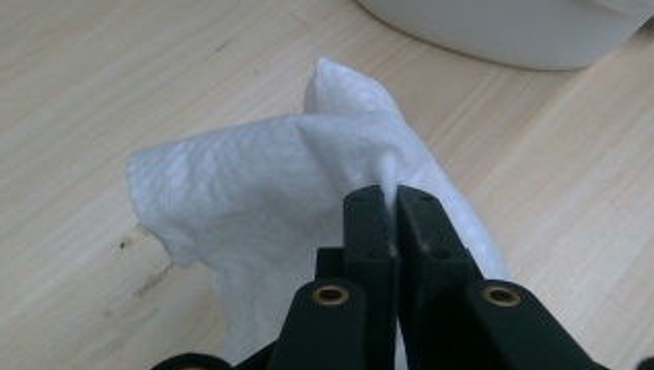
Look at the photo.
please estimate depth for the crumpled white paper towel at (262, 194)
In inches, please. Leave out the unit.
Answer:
6
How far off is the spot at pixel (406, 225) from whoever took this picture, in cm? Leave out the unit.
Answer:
9
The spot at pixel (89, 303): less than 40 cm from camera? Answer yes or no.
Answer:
yes
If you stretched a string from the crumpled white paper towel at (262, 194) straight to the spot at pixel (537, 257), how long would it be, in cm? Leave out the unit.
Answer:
15
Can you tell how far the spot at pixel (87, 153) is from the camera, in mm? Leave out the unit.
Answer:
236
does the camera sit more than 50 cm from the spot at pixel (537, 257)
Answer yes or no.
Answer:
no
